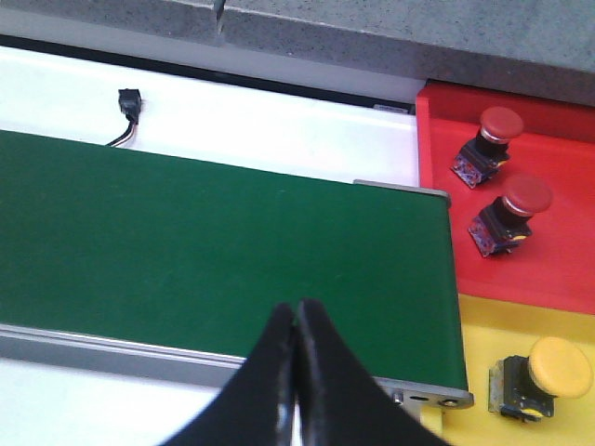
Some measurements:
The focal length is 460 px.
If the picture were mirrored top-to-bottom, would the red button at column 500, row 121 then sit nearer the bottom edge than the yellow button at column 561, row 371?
yes
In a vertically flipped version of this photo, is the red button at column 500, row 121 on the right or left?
right
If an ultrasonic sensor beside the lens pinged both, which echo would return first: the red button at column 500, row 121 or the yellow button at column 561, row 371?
the yellow button
